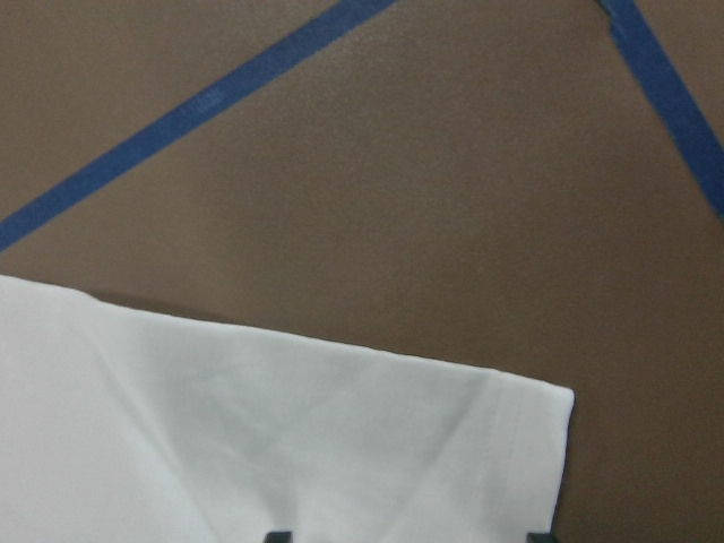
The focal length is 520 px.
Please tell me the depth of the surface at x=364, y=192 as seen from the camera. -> Depth: 166mm.
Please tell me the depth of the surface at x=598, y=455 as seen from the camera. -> Depth: 151mm.
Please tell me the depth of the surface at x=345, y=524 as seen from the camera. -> Depth: 164mm.
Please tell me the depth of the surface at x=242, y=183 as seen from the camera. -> Depth: 175mm.
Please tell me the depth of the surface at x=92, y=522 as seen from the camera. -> Depth: 183mm.
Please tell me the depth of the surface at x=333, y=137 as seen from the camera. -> Depth: 169mm.
